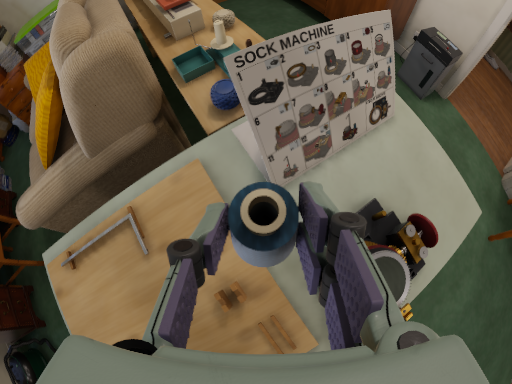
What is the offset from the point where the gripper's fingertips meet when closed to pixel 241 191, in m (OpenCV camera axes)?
(-0.012, -0.021, 0.000)

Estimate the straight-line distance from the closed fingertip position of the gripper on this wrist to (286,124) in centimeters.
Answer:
33.8

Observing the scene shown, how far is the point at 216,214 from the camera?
0.411 feet

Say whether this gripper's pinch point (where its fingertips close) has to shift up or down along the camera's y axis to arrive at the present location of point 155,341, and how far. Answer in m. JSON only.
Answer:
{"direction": "down", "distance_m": 0.021}

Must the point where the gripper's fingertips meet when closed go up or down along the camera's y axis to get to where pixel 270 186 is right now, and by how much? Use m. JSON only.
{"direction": "up", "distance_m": 0.024}

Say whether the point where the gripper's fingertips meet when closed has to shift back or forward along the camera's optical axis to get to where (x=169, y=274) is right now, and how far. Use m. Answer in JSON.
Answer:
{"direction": "back", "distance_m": 0.045}

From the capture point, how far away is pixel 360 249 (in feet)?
0.227

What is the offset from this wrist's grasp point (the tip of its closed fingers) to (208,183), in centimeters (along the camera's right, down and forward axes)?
(-11.1, -4.0, 39.1)

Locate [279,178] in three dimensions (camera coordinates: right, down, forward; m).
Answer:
(0.050, -0.029, 0.499)

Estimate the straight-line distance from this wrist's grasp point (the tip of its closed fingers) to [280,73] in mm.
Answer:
323

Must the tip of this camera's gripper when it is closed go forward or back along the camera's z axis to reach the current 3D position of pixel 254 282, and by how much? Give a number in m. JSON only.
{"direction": "forward", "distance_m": 0.325}

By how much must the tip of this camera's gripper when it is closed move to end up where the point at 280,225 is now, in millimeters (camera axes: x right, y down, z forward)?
(7, -5, -18)

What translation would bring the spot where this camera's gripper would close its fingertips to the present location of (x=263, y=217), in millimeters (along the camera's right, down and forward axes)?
(1, -3, 40)

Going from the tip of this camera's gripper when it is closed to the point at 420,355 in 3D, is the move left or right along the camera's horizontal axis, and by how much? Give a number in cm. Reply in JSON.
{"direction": "right", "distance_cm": 2.5}

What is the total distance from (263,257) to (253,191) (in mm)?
47

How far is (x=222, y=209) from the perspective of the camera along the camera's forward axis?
13.3cm

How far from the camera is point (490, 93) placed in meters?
1.562

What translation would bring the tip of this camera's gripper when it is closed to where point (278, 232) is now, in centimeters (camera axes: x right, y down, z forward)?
(0.8, 0.0, -0.7)

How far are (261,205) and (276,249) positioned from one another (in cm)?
2.7

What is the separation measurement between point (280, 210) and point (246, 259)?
0.079 m
